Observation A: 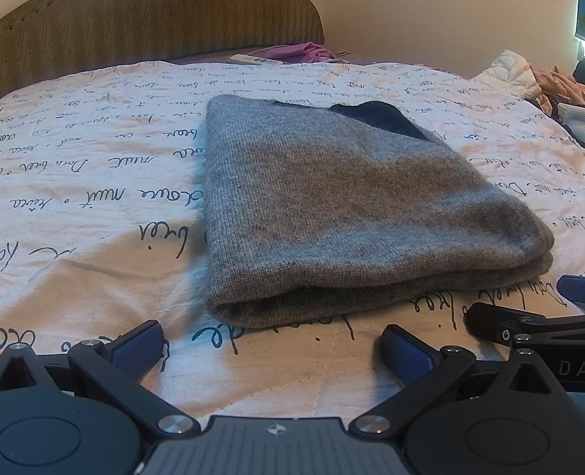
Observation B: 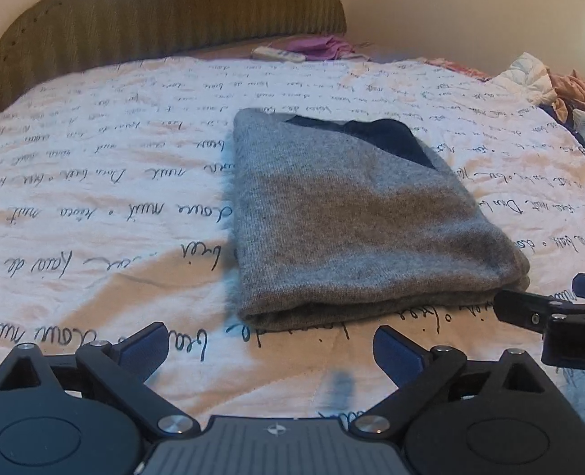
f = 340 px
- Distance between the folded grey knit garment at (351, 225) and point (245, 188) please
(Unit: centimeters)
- approximately 8.3 centimeters
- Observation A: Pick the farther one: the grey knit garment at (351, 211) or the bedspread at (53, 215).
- the bedspread
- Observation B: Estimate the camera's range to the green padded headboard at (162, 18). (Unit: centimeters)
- approximately 101.5 centimeters
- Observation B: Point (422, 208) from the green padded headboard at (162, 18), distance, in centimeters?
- approximately 127.2 centimeters
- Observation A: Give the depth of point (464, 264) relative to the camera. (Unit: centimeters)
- approximately 13.9 centimeters
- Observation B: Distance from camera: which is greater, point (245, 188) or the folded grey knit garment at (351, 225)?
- point (245, 188)
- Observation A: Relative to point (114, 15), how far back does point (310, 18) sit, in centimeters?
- approximately 99.5 centimeters
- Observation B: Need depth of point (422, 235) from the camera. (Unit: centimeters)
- approximately 21.2 centimeters
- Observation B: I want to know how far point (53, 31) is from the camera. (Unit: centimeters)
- approximately 70.4 centimeters
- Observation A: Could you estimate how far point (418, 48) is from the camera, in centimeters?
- approximately 182.7 centimeters
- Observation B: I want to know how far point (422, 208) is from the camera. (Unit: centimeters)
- approximately 22.1 centimeters
